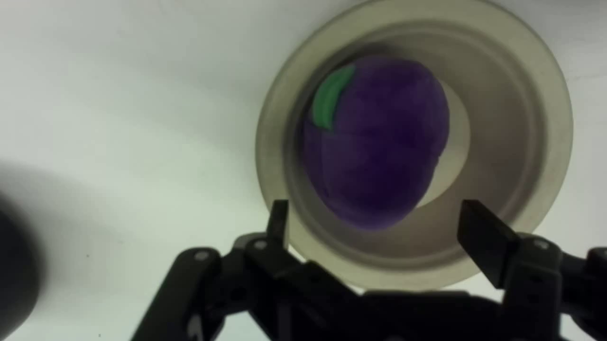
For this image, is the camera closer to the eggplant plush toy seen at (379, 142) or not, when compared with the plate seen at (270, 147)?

Yes.

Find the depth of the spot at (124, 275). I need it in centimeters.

24.0 centimeters.

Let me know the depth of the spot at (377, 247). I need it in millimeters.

208 millimeters.

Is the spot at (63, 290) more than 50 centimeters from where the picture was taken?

No.

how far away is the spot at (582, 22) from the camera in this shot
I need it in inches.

7.4 inches.

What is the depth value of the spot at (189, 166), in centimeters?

21.5 centimeters.

